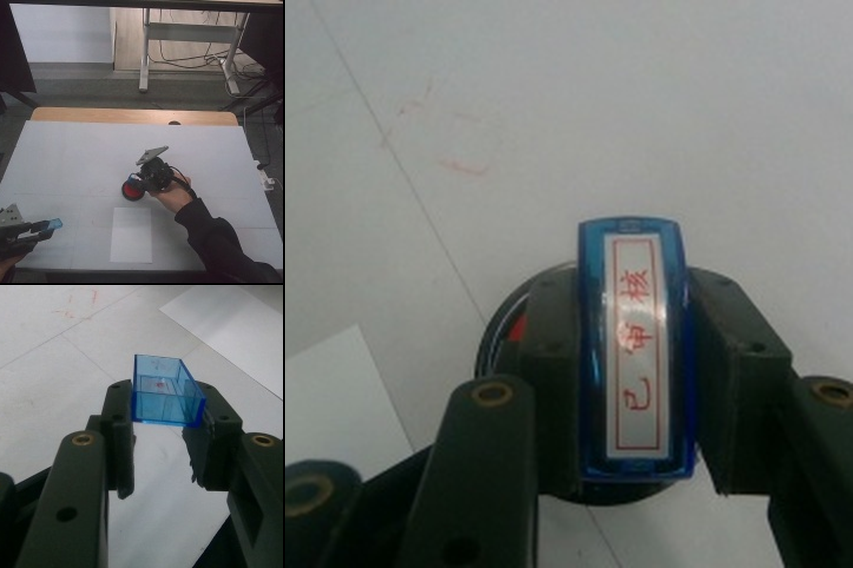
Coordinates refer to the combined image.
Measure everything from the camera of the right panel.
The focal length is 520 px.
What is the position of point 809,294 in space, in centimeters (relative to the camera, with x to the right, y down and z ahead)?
(7.7, 0.3, 16.2)

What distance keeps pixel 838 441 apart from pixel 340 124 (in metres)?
0.198

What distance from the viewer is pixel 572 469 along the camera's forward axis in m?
0.075

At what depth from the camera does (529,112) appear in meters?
0.196

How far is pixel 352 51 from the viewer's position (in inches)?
8.35

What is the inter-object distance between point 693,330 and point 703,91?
0.469ft

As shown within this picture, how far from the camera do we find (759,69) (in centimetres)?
20.2

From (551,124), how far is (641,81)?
0.134 ft

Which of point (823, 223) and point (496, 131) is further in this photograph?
point (496, 131)

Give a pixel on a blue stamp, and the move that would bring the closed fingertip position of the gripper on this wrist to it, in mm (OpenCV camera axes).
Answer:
(633, 344), offset (-2, 3, -31)

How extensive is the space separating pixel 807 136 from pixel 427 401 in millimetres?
162

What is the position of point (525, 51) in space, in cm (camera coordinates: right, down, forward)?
(-1.8, -9.5, 20.9)

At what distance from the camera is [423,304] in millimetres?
166

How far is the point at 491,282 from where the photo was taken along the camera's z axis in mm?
168

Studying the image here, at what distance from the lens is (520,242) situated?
0.174 meters

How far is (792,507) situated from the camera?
0.067 meters

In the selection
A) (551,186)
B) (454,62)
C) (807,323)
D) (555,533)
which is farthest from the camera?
(454,62)

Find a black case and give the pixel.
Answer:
(501, 339)

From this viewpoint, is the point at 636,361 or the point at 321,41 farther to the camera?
the point at 321,41
